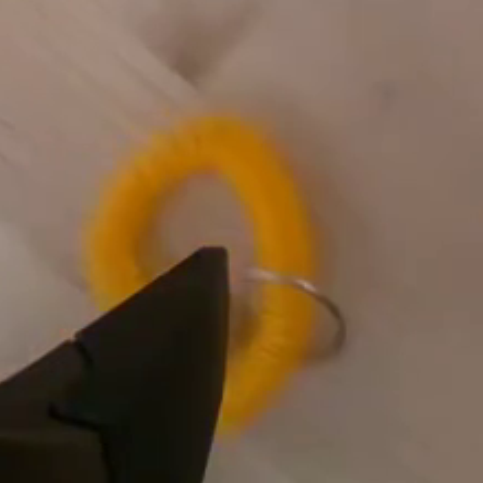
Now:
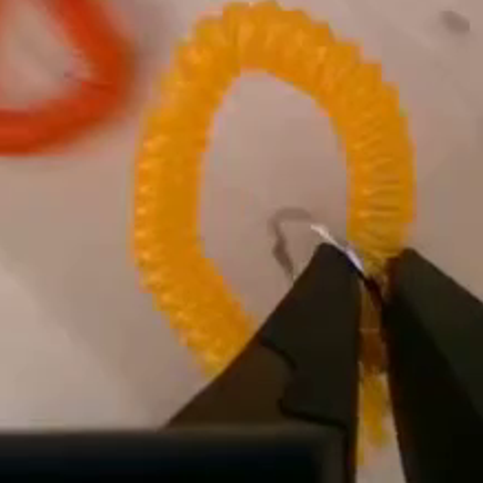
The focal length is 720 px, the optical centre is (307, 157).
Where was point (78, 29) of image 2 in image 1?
out of view
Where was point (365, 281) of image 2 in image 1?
on the gripper
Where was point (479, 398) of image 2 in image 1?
on the gripper
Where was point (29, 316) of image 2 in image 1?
out of view
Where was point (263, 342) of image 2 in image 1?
on the gripper
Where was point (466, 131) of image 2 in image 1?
out of view
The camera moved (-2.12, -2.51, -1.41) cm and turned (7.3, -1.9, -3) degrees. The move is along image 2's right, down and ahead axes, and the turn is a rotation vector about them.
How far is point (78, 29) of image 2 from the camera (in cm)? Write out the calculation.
Match in image 1: out of view, so can't triangulate
Estimated depth ≈ 16.0 cm
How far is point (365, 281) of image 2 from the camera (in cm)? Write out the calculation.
Match in image 1: it moves with the camera, so can't triangulate
Estimated depth ≈ 9.6 cm
